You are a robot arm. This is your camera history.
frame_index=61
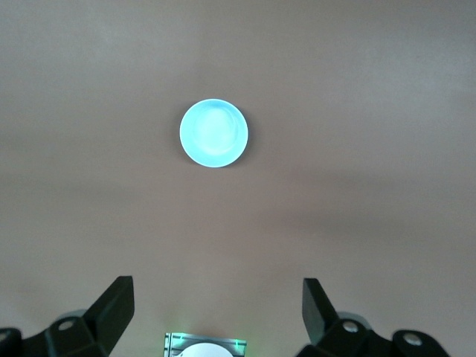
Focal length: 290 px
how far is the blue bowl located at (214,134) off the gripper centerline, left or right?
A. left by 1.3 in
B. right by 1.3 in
A. left by 1.3 in

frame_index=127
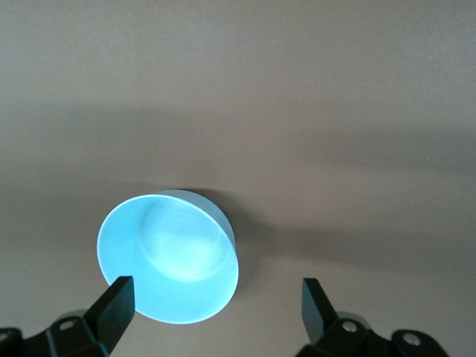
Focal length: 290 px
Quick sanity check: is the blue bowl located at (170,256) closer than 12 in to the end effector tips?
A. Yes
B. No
A. Yes

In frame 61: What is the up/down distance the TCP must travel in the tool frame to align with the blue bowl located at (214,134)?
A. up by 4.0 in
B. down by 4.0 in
A. up by 4.0 in

